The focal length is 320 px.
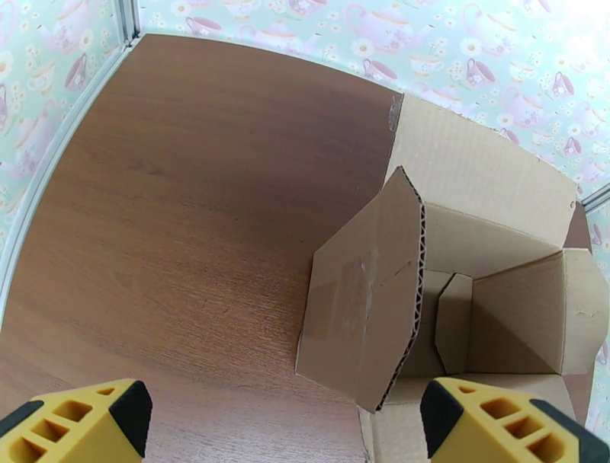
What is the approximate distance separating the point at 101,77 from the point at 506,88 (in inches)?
27.83

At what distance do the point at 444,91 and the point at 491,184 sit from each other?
1.247ft

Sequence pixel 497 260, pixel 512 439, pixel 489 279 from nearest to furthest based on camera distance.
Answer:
pixel 512 439 → pixel 497 260 → pixel 489 279

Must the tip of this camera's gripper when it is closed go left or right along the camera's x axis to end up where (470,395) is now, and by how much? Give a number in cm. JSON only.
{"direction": "right", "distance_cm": 4.8}

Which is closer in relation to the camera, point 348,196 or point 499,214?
point 499,214

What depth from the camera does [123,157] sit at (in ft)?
1.14

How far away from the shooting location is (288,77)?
17.31 inches

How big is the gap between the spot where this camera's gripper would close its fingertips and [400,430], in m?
0.10

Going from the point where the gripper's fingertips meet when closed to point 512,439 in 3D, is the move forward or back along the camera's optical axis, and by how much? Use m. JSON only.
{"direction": "back", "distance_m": 0.044}

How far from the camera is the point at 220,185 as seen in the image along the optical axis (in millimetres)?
359

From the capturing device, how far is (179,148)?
0.36 metres

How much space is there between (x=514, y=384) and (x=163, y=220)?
399 millimetres

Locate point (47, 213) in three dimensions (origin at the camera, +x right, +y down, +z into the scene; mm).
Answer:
(-294, -31, 303)

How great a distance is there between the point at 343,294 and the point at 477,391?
14.7cm

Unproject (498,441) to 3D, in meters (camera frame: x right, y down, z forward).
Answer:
(0.047, 0.046, 0.048)

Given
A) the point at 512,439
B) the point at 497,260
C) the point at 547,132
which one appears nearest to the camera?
the point at 512,439

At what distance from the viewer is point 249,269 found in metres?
0.34

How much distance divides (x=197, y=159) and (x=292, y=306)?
0.661 ft

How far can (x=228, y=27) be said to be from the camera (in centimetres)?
45.3

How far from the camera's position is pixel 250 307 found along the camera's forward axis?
1.056ft

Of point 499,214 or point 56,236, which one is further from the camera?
point 56,236

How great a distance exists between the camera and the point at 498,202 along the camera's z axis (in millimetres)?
217

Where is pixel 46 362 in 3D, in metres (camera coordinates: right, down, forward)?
(-0.267, 0.136, 0.250)

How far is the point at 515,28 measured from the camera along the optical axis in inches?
12.20

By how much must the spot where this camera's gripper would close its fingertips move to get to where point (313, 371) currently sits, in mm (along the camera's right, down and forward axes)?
(17, 62, 162)

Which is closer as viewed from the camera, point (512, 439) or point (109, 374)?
point (512, 439)

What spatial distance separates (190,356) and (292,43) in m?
0.50
